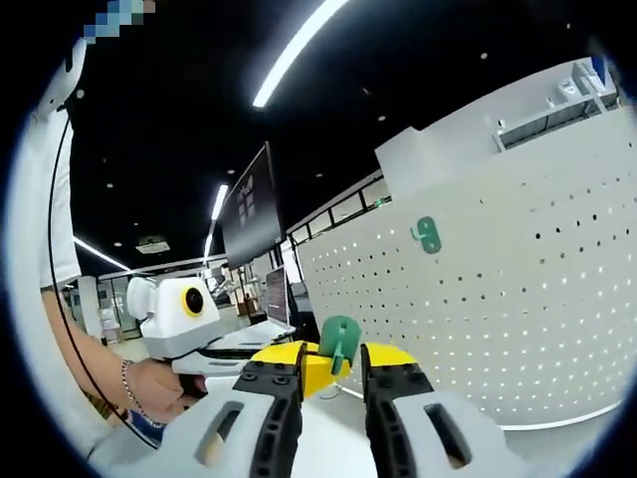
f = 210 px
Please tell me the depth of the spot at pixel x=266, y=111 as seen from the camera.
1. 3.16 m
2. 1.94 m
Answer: 2. 1.94 m
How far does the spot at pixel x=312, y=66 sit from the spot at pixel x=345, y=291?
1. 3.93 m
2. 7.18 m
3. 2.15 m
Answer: 3. 2.15 m
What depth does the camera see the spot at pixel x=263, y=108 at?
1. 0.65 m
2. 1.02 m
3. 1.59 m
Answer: 3. 1.59 m
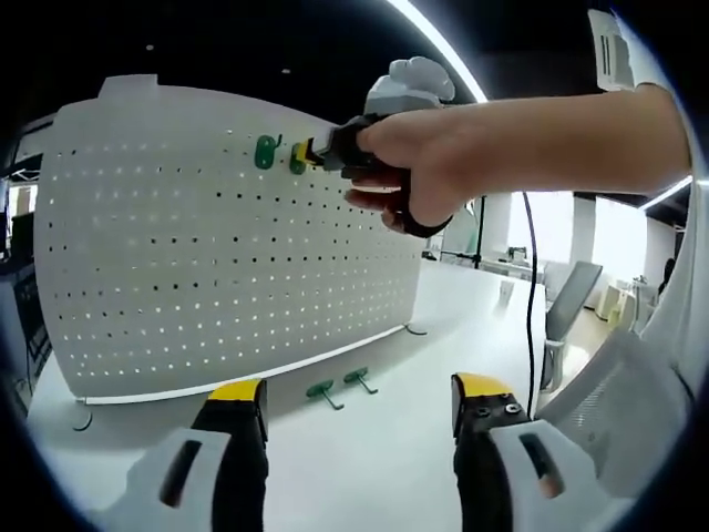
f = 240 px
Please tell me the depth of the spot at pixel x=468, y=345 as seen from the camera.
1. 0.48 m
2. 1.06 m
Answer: 1. 0.48 m
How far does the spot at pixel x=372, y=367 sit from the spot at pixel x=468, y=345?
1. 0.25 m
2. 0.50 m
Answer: 1. 0.25 m
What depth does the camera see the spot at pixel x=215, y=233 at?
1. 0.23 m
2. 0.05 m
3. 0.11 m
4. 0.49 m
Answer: 1. 0.23 m
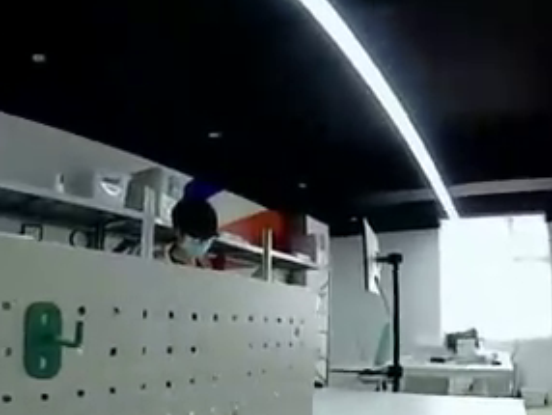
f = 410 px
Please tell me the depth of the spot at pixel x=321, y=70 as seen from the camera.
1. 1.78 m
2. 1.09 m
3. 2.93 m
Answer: 3. 2.93 m
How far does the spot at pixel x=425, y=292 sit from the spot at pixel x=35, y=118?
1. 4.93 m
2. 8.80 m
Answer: 1. 4.93 m
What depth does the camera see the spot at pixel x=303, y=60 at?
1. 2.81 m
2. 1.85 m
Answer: 1. 2.81 m
